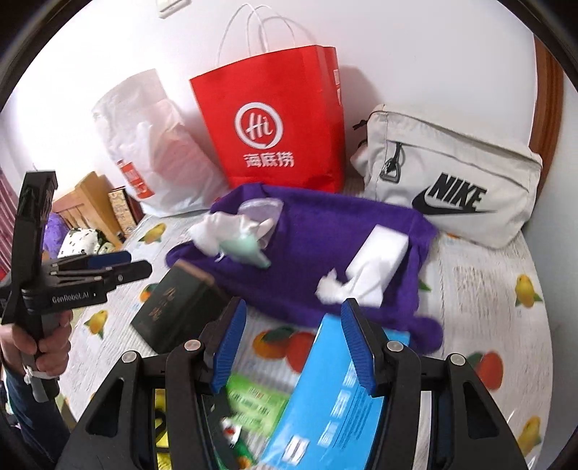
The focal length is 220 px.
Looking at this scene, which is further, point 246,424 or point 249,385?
point 249,385

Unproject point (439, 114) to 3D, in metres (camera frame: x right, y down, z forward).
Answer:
(0.226, -0.202, 0.244)

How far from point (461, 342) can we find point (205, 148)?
0.624 metres

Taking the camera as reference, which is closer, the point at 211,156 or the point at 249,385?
the point at 249,385

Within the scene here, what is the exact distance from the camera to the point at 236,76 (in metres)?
0.258

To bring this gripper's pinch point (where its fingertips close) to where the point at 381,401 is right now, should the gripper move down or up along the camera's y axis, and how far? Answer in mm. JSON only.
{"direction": "down", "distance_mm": 91}

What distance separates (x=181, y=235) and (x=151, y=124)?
9.13 inches

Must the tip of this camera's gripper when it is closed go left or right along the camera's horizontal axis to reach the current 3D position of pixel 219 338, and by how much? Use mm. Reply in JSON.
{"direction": "left", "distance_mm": 31}

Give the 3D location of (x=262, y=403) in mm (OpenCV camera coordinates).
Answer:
(-31, 156, 179)

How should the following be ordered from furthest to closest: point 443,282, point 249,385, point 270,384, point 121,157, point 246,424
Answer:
point 121,157
point 443,282
point 270,384
point 249,385
point 246,424

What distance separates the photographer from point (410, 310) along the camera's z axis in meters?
0.212

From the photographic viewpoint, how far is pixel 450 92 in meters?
0.272

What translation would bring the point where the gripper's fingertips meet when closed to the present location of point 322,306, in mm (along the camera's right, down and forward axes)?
(32, 35, 123)

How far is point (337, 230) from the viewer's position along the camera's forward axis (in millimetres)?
349

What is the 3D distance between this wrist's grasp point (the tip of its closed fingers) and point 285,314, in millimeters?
129

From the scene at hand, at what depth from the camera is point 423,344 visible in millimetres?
203

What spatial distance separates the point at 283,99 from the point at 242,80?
75 mm

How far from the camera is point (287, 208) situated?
1.307ft

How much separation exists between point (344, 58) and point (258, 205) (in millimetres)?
331

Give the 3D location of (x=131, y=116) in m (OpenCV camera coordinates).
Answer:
(-0.287, -0.229, 0.265)

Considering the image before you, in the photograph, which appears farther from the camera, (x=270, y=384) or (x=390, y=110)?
(x=390, y=110)

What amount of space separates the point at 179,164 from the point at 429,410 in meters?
0.544

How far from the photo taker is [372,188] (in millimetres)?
343

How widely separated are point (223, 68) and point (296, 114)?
14.4cm

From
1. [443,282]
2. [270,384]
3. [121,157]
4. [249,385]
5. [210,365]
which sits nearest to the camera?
[210,365]

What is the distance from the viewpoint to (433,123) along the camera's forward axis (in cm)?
24.2

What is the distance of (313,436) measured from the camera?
5.10 inches
